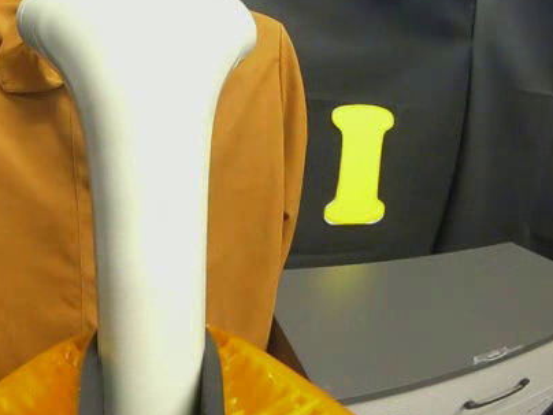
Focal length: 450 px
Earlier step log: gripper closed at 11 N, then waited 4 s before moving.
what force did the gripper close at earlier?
It closed at 11 N.

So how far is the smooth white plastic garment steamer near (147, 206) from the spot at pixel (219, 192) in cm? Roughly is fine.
Approx. 34 cm.

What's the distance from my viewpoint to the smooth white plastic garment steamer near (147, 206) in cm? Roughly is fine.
Approx. 12 cm.

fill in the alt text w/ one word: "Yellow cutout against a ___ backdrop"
Black

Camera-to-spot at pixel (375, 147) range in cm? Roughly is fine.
Approx. 102 cm.

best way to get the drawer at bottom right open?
Hook the dark handle on its front and pull it straight out.

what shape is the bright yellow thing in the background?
Like a capital letter I

